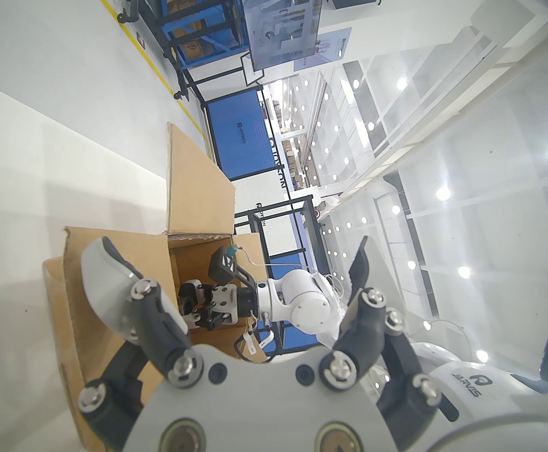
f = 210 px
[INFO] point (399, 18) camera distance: 250cm.
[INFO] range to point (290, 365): 6cm.
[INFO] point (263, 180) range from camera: 324cm.
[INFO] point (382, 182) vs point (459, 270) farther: Point (382, 182).
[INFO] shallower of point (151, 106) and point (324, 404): Point (324, 404).
